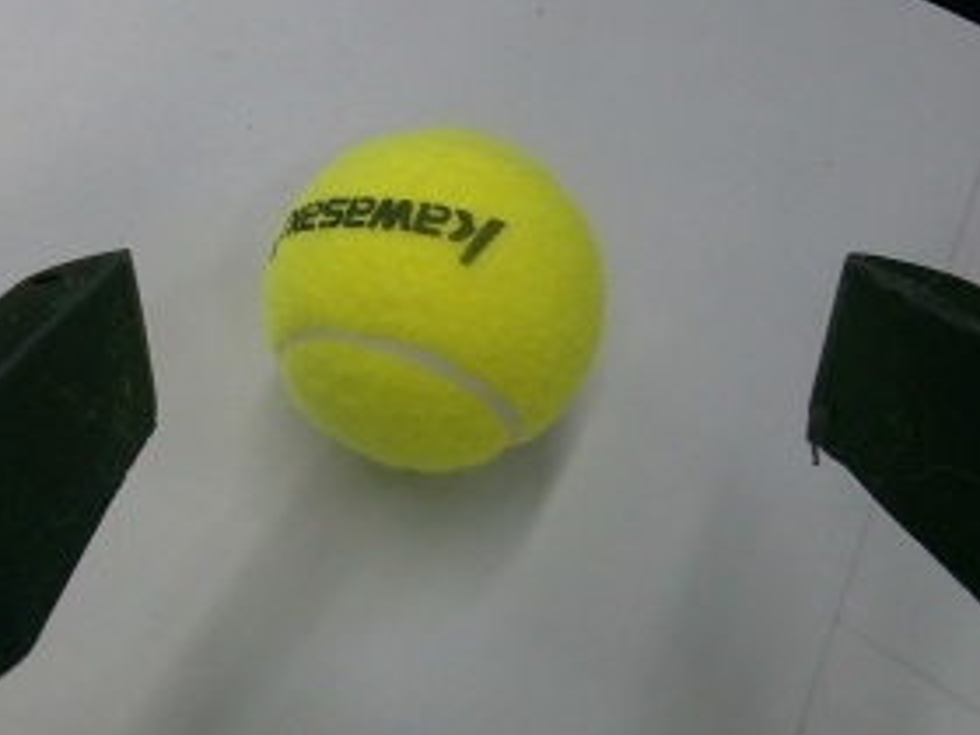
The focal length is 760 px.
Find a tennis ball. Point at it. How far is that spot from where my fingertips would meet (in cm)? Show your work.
Where the fingertips would meet: pixel (466, 320), depth ≈ 10.8 cm
Tennis ball: pixel (435, 274), depth ≈ 12.1 cm
Forward = object depth - fingertip depth = 12.1 - 10.8 = 1.3 cm
Right of the fingertips ≈ -0.4 cm
Down from the fingertips ≈ -0.8 cm
Straight-line distance = sqrt(forward^2 + right^2 + down^2) = sqrt(1.3^2 + (-0.4)^2 + (-0.8)^2) = 1.6 cm
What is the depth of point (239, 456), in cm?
16.6
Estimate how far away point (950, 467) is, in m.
0.073
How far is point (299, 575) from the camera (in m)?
0.155
